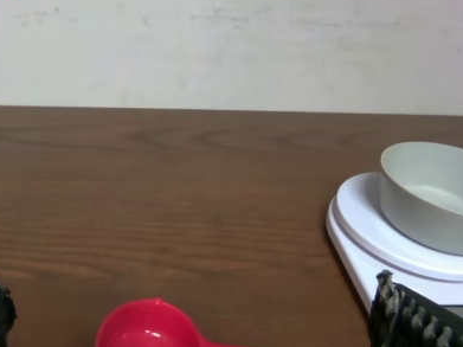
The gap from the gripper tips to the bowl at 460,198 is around 36.2cm.
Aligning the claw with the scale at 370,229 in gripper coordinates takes 14.8cm right and 11.7cm down.
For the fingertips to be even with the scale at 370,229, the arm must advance 19.7cm.
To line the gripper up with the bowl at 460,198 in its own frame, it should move 24.8cm right and 11.1cm down.
